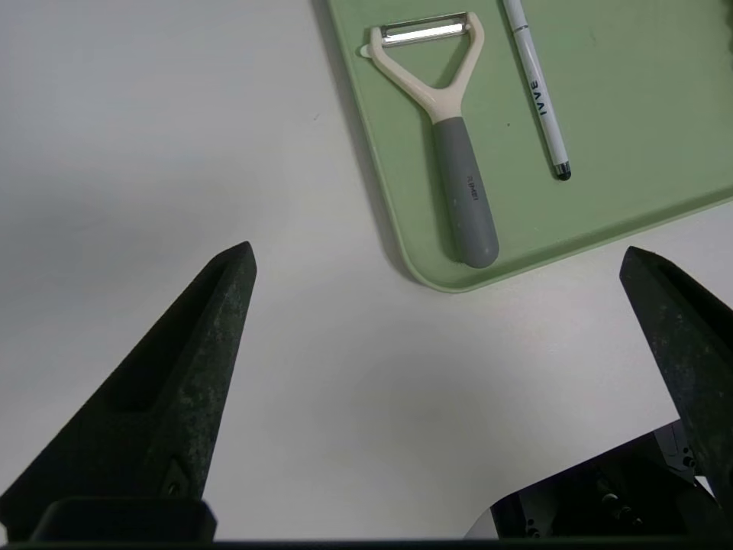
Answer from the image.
Prompt: quick check: pixel (609, 330) or pixel (182, 226) closer to cam?
Response: It looks like pixel (182, 226) is nearer.

Prompt: Let me know the depth of pixel (169, 138).
Response: Around 0.265 m.

Prompt: Tell me the distance from the camera to pixel (609, 219).
Response: About 0.306 m.

Prompt: distance from camera to pixel (121, 163)?
Response: 0.262 m or so.

Prompt: 0.13 m — is pixel (163, 299) closer than that to the camera?
Response: No.

Prompt: Please tell me the depth of pixel (466, 239) as seen from the camera.
Response: Pixel (466, 239) sits about 0.273 m away.

Prompt: For the log: distance between pixel (163, 299) and pixel (609, 330)?
Response: It's about 0.274 m.

